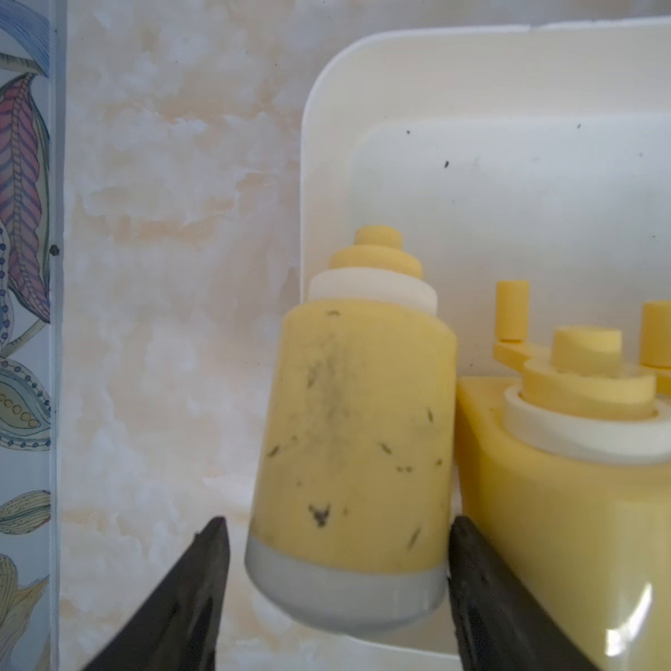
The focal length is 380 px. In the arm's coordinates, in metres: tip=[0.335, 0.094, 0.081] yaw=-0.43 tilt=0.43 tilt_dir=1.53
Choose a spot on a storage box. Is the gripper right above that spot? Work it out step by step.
Storage box: pixel (566, 173)
Spot straight below the gripper: (342, 539)
Offset right in the image: about 0.075 m
Offset up in the image: about 0.100 m
Image right, in the arm's axes = (cos(yaw), sin(yaw)) = (cos(-0.43), sin(-0.43)) = (0.909, -0.417)
Image up, in the arm's axes = (-sin(yaw), cos(yaw)) = (0.417, 0.909)
Move = offset right * image right + offset up * image up = 0.075 * (0.909, -0.417) + 0.100 * (0.417, 0.909) = (0.110, 0.060) m
Goal = tip + move = (0.335, 0.094) + (0.110, 0.060) = (0.445, 0.154) m
Length of the move = sqrt(0.110^2 + 0.060^2) = 0.125 m
Lined up (within 0.02 m)? 0.125 >= 0.02, so no
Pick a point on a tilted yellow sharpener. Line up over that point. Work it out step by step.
Tilted yellow sharpener: pixel (357, 430)
Spot straight below the gripper: (342, 539)
Offset right in the image: about 0.005 m
Offset up in the image: about 0.031 m
Image right, in the arm's axes = (cos(yaw), sin(yaw)) = (cos(-0.43), sin(-0.43)) = (0.909, -0.417)
Image up, in the arm's axes = (-sin(yaw), cos(yaw)) = (0.417, 0.909)
Move = offset right * image right + offset up * image up = 0.005 * (0.909, -0.417) + 0.031 * (0.417, 0.909) = (0.017, 0.026) m
Goal = tip + move = (0.335, 0.094) + (0.017, 0.026) = (0.352, 0.120) m
Length of the move = sqrt(0.017^2 + 0.026^2) = 0.031 m
Lined up to begin with (within 0.02 m)? 0.031 >= 0.02, so no
